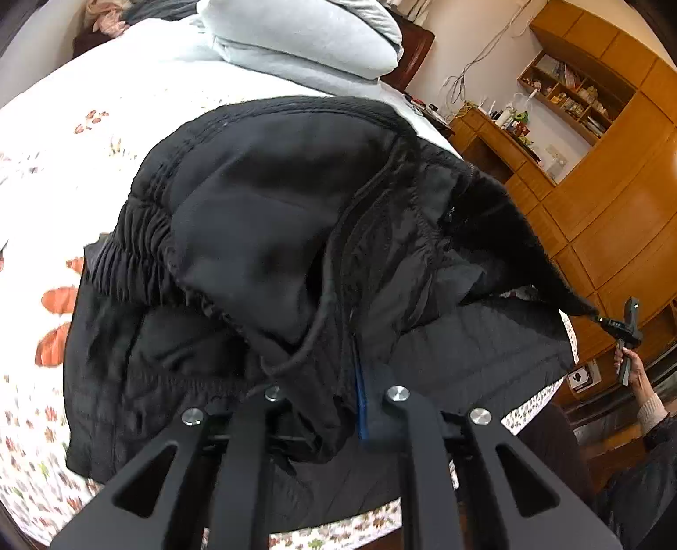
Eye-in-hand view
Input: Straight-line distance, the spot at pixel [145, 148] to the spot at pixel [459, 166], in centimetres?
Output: 39.3 cm
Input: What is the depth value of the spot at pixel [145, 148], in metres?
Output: 0.276 m
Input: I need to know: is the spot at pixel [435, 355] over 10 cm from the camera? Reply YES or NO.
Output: YES
